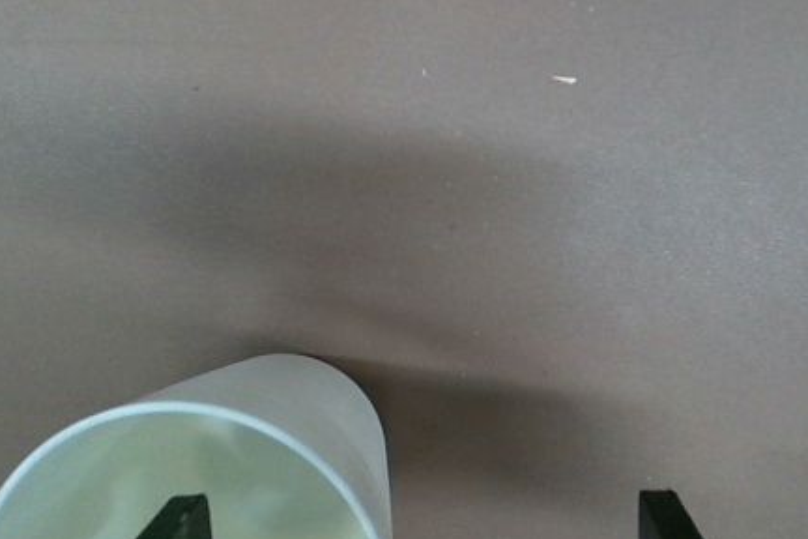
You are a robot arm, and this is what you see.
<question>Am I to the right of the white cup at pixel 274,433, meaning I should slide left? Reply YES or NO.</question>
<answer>YES</answer>
